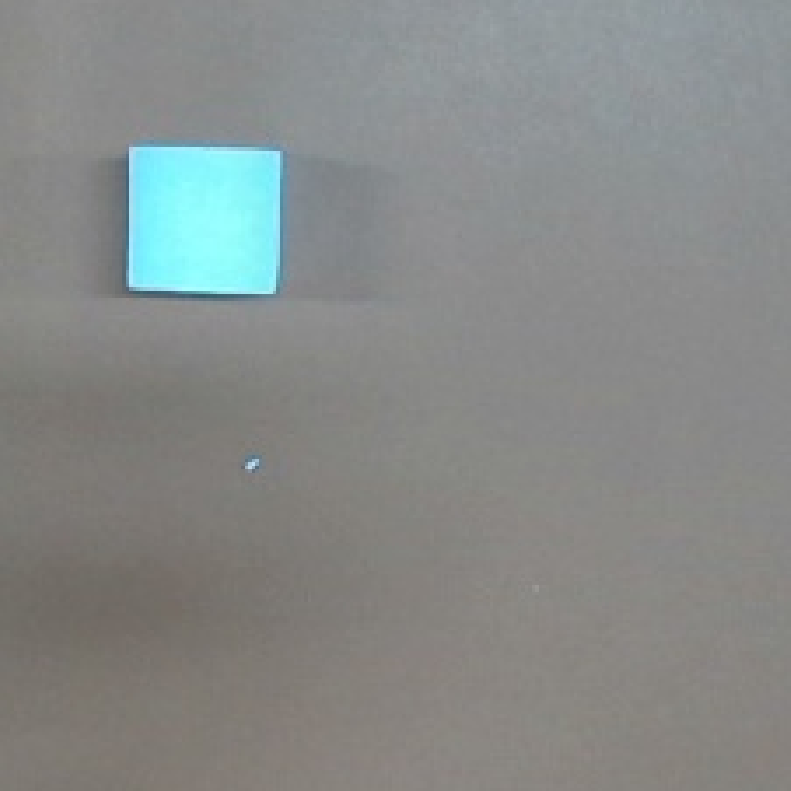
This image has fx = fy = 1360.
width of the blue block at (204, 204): 6.0 cm
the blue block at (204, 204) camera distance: 55.1 cm
